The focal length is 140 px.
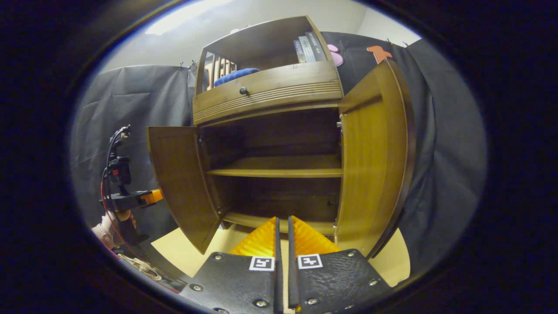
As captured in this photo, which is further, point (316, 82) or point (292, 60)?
point (292, 60)

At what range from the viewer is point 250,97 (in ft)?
1.177

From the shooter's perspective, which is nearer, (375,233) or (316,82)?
(375,233)

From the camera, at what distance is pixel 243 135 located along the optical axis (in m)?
0.723

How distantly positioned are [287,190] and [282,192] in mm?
36

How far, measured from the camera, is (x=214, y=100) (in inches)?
15.81

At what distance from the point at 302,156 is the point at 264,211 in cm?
34.1

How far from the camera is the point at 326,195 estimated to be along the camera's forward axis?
2.270 feet

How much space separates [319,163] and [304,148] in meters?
0.164

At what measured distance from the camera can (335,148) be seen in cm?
59.9

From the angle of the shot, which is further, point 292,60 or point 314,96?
point 292,60

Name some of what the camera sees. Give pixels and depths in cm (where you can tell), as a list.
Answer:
- bench [394, 261]
- inner shelf [279, 168]: 50.2 cm
- shoe cabinet [270, 98]: 34.0 cm

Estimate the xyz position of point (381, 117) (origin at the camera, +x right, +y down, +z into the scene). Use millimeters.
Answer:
(100, -48, 101)

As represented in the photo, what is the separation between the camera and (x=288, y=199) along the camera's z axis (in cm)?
71.5

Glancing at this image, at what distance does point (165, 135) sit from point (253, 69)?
381 mm

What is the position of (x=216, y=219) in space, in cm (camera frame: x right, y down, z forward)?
(-26.1, 27.7, 49.8)

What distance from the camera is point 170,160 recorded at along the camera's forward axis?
32.2 centimetres

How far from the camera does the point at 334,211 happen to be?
54.3 centimetres
